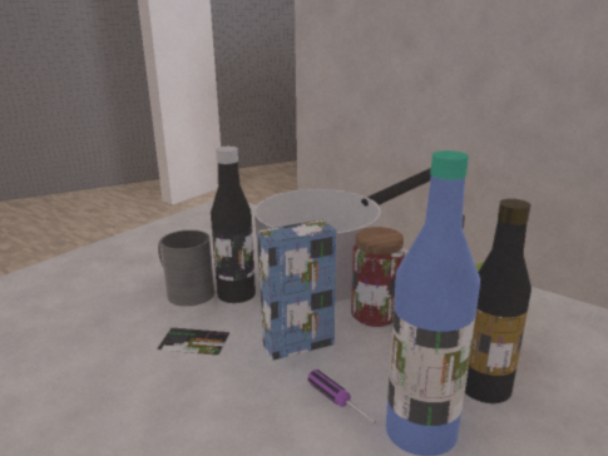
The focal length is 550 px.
Okay, the bottle located at (433, 320) versus the jar located at (375, 274): which one's closer to the camera? -> bottle
What's the camera-distance offset of the spot at (147, 264) beyond the card located at (193, 341) (cm)? Round it. -> 22
Looking at this photo, what's the depth of the spot at (124, 221) (cm)? Round it. -> 282
what is distance of the box located at (297, 287) to the camera
(in cm) Round it. -> 67
How far from the camera would you say the spot at (419, 313) is (cm)? Round it. -> 49
